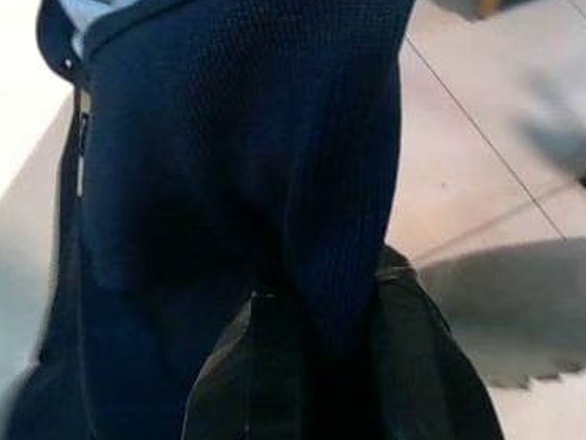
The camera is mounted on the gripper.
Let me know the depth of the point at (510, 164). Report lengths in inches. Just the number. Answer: 48.0
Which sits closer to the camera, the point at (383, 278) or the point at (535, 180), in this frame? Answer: point at (383, 278)
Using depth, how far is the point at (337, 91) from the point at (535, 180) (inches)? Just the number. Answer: 48.4
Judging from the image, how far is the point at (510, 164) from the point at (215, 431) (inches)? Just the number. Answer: 48.5
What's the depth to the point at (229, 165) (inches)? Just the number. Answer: 3.6
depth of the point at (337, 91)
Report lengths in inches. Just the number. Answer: 2.8
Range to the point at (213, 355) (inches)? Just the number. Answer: 3.1
